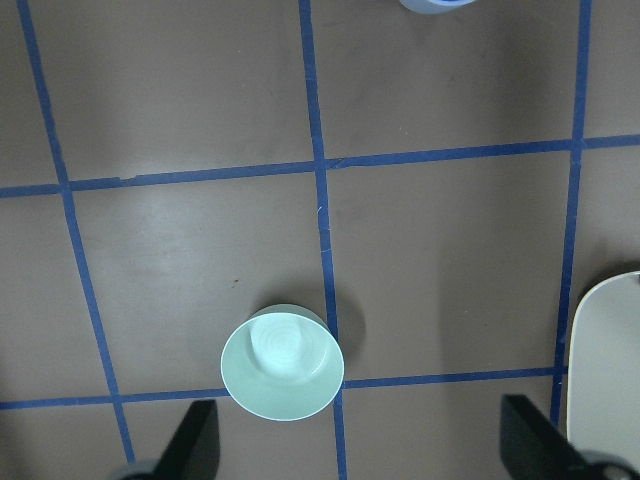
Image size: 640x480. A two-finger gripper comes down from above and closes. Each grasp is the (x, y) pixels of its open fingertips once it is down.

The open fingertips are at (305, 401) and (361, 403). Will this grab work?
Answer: No

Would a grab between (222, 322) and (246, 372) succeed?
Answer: No

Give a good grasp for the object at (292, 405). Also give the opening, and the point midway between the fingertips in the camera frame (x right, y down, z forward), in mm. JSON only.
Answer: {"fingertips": [[216, 343], [252, 348]], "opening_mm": 37, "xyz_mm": [-90, 109, 479]}

